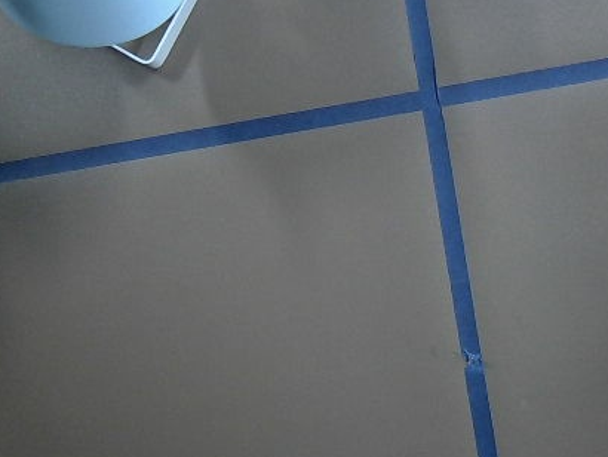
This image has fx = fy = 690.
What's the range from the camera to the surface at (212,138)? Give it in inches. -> Depth: 13.9 inches.
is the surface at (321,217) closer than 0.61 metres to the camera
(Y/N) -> Y
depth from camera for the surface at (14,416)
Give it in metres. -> About 0.371 metres.
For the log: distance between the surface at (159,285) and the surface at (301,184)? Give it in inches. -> Around 3.6 inches.
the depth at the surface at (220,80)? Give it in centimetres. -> It's 35.2 centimetres away.
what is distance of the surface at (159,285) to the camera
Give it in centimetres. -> Approximately 36.1 centimetres.
